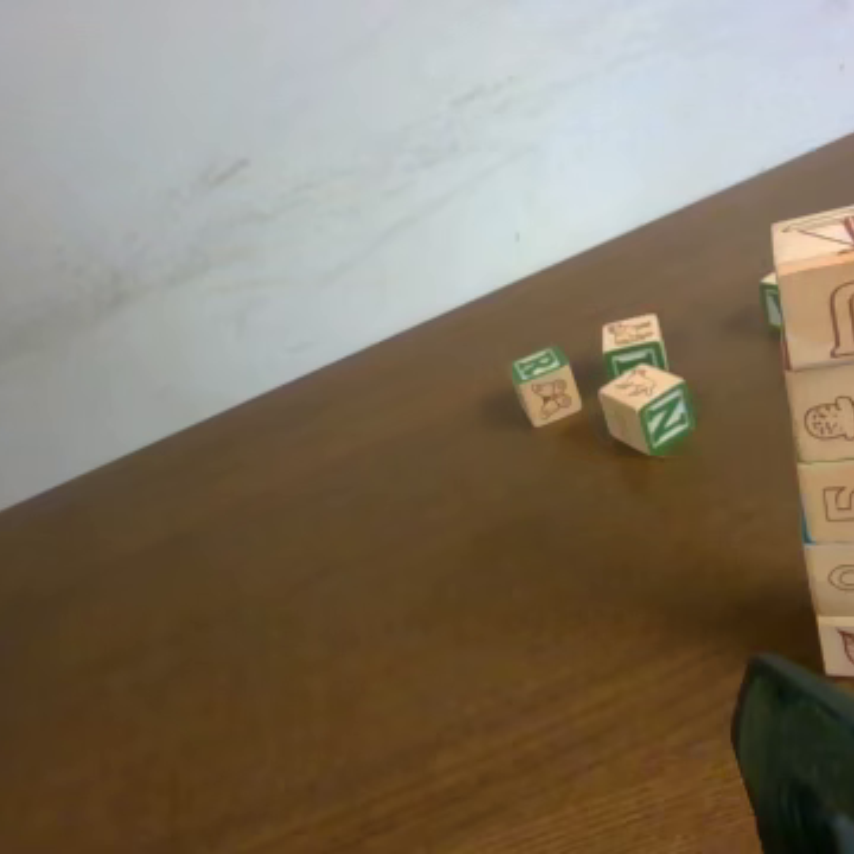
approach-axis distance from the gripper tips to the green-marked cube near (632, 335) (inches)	13
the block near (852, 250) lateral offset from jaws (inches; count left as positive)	-4
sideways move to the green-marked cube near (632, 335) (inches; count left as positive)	-6
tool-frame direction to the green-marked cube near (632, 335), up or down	down
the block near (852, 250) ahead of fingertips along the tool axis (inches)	4
